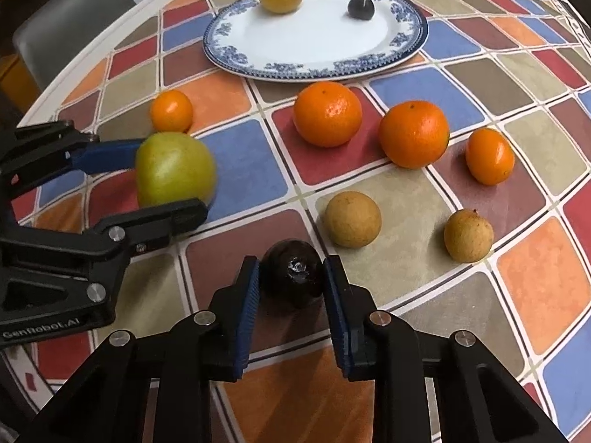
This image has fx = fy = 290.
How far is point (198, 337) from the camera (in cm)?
6.8
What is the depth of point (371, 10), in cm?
23.6
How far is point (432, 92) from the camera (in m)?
0.188
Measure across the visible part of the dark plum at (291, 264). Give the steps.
Physical size ≈ 2.8 cm
Edge pixels: (291, 238), (291, 305)
Apparent size = 305 − 238 = 67 px
